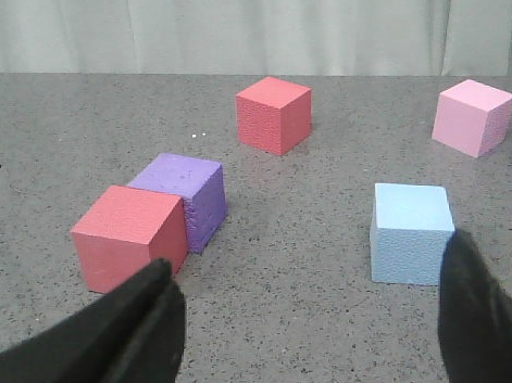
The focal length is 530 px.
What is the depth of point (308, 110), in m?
0.623
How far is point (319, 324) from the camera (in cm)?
40.3
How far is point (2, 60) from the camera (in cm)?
77.1
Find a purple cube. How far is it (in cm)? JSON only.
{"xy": [194, 178], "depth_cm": 45.6}
